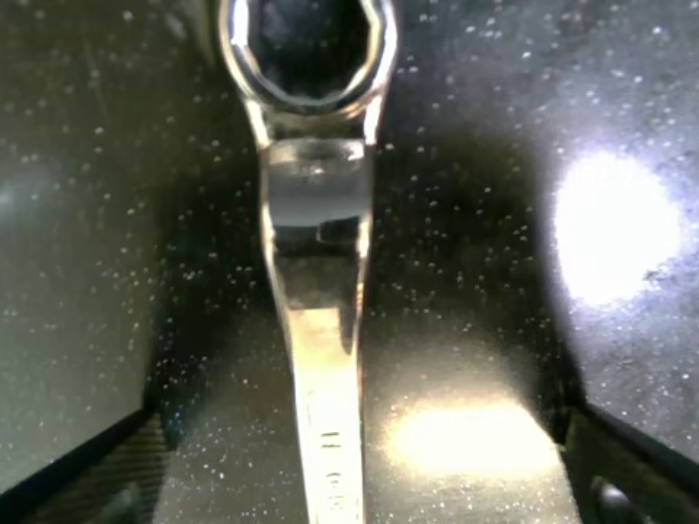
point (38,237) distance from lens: 83 mm
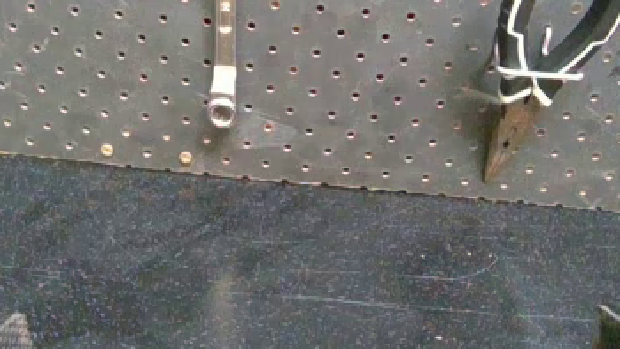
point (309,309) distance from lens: 299 mm
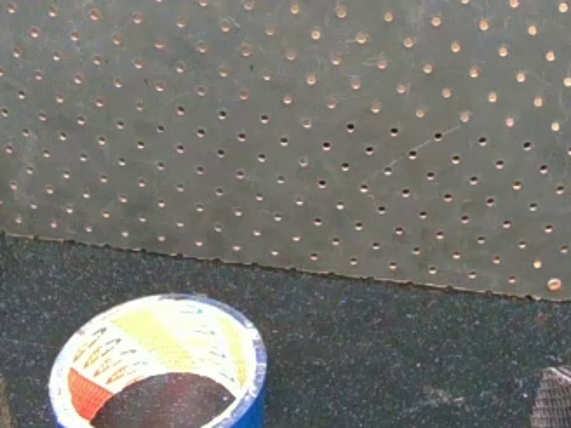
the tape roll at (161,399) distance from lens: 289 mm
